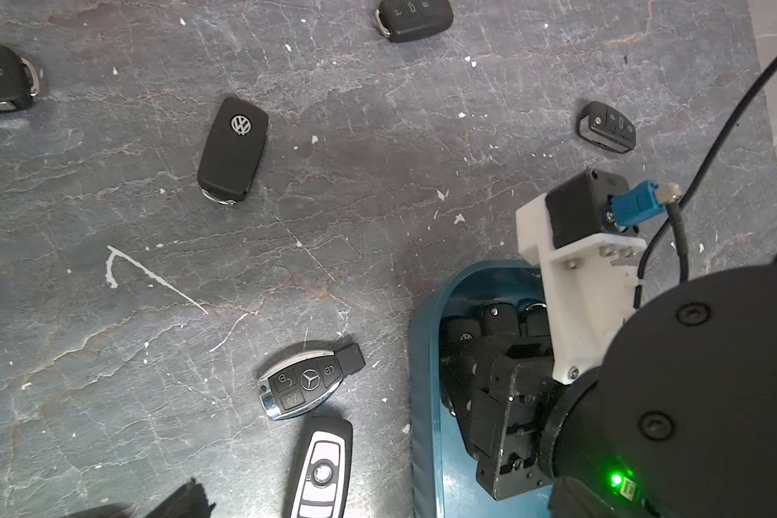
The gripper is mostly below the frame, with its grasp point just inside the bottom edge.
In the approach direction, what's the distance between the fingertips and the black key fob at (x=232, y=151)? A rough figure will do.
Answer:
194 mm.
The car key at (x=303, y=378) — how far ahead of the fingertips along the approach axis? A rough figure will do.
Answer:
About 129 mm.
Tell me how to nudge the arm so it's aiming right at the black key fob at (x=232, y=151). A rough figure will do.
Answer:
Slide 97 mm left and 66 mm up.
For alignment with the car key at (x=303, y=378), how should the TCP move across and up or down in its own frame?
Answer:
Go 50 mm left and 60 mm down.
